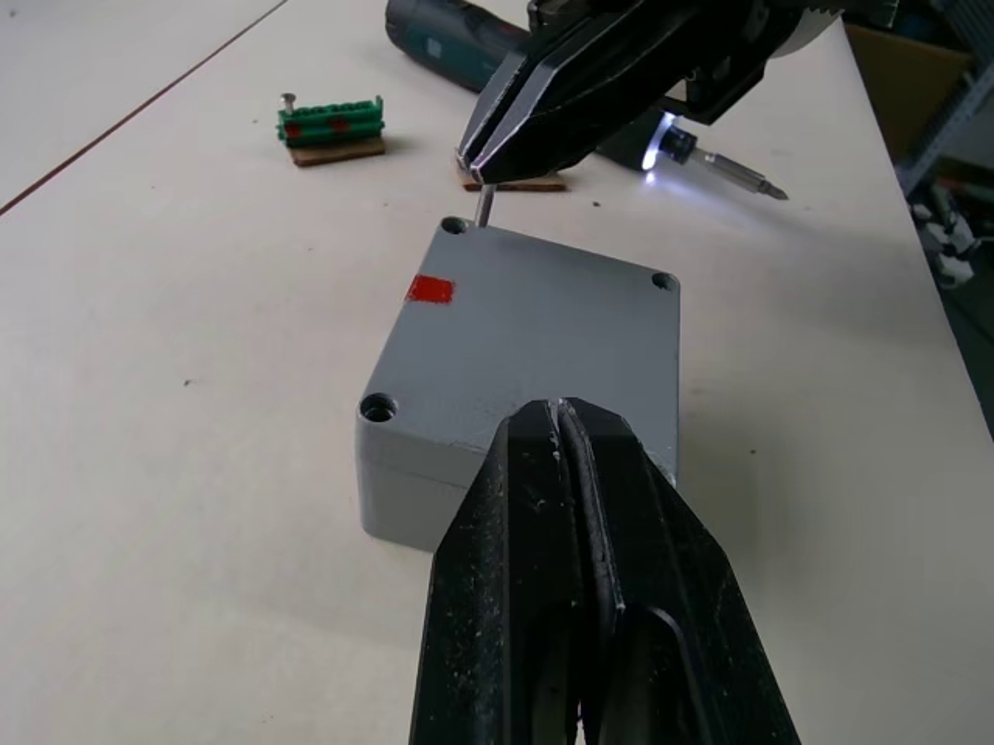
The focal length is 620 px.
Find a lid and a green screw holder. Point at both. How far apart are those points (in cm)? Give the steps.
Lid: pixel (528, 328), depth ~ 15.3 cm
Green screw holder: pixel (330, 126), depth ~ 27.0 cm
Offset across the image ~ 12.8 cm
Depth offset = 27.0 - 15.3 = 11.7 cm
Total distance = sqrt(offset across the image**2 + depth offset**2) = sqrt(12.8**2 + 11.7**2) = 17.3 cm
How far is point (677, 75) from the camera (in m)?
0.15
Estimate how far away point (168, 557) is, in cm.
15.9
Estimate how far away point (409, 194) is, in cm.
27.1
